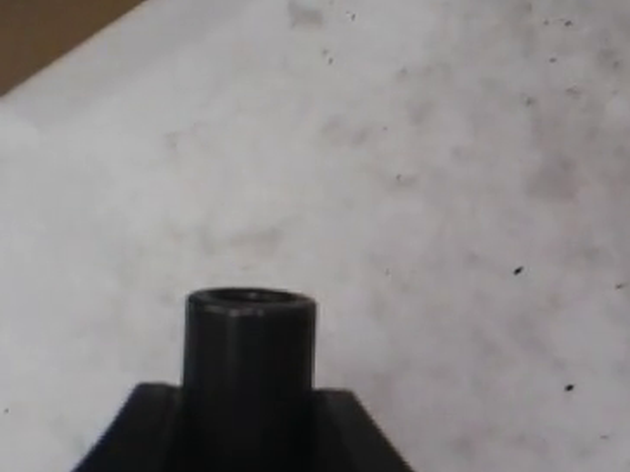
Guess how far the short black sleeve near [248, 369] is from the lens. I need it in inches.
It's roughly 4.4 inches from the lens.
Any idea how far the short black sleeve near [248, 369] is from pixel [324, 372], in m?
I'd say 0.139 metres.
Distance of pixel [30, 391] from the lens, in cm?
Roughly 24.3 centimetres from the viewpoint.
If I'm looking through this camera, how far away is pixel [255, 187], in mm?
280 millimetres.
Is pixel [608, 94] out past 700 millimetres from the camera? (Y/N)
N
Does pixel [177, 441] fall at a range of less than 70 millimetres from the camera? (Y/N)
N
